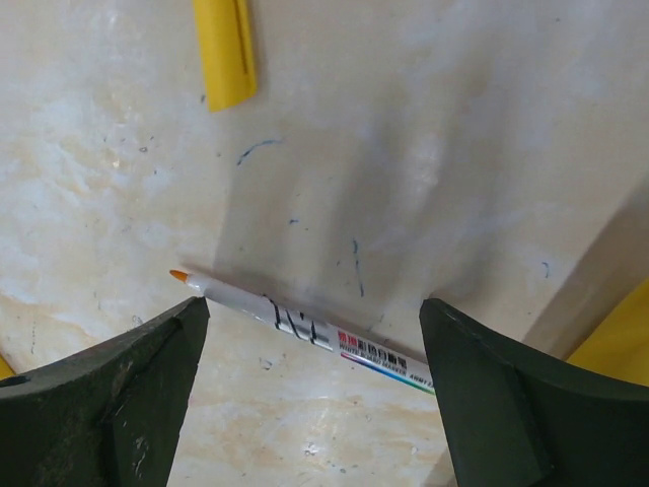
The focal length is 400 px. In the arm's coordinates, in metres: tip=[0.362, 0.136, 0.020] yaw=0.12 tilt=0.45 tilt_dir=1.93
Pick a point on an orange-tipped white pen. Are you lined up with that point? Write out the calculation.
Orange-tipped white pen: at (304, 330)
Going straight down, the gripper lands at: (316, 293)
Error right in the image ≈ -0.004 m
Error up in the image ≈ -0.014 m
Image right, in the arm's axes = (cos(yaw), sin(yaw)) = (cos(0.12), sin(0.12)) = (0.993, 0.120)
Image up, in the arm's axes = (-sin(yaw), cos(yaw)) = (-0.120, 0.993)
Move = error right × image right + error up × image up = -0.004 × (0.993, 0.120) + (-0.014) × (-0.120, 0.993) = (-0.002, -0.014) m
New position = tip + move = (0.362, 0.136) + (-0.002, -0.014) = (0.360, 0.122) m
Length of the move = √((-0.002)² + (-0.014)²) = 0.014 m
Lined up (within 0.02 m)? 0.014 < 0.02, so yes
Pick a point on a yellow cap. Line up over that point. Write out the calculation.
Yellow cap: at (225, 51)
Going straight down, the gripper lands at: (316, 293)
Error right in the image ≈ -0.024 m
Error up in the image ≈ 0.084 m
Image right, in the arm's axes = (cos(yaw), sin(yaw)) = (cos(0.12), sin(0.12)) = (0.993, 0.120)
Image up, in the arm's axes = (-sin(yaw), cos(yaw)) = (-0.120, 0.993)
Move = error right × image right + error up × image up = -0.024 × (0.993, 0.120) + 0.084 × (-0.120, 0.993) = (-0.034, 0.081) m
New position = tip + move = (0.362, 0.136) + (-0.034, 0.081) = (0.328, 0.217) m
Length of the move = √((-0.034)² + 0.081²) = 0.088 m
Already lined up (within 0.02 m)? 0.088 ≥ 0.02, so no
